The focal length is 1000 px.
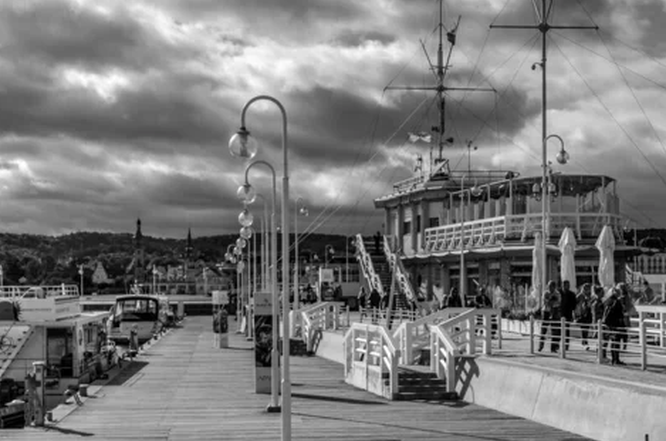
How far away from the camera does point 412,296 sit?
53457mm

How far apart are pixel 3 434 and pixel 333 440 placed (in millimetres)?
6040

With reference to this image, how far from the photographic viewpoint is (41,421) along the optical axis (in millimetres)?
20720

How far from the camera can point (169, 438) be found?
17.5m

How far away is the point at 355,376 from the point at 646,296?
14187 millimetres

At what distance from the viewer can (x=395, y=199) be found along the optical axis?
6176cm

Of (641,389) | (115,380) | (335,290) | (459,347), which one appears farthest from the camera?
(335,290)

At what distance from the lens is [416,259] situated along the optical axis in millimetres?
57612

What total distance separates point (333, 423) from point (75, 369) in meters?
17.9

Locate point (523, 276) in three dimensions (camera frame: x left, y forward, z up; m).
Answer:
(-8.85, 46.83, -2.61)

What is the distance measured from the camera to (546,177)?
3721 cm

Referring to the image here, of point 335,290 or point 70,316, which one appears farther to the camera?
point 335,290

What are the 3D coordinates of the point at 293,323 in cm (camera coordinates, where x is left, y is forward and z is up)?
(197, 4959, -511)

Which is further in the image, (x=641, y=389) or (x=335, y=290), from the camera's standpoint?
(x=335, y=290)

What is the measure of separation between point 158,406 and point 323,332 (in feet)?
60.1

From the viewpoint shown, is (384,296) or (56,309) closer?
(56,309)

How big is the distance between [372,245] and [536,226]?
19541 millimetres

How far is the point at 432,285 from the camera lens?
56464mm

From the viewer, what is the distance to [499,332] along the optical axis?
80.5 ft

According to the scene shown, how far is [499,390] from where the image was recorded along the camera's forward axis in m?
20.7

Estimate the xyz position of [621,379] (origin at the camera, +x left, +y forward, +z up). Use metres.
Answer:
(-5.07, 17.78, -2.79)

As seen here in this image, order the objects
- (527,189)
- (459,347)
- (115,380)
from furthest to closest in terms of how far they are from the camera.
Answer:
(527,189), (115,380), (459,347)

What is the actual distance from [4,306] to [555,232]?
23.2 metres
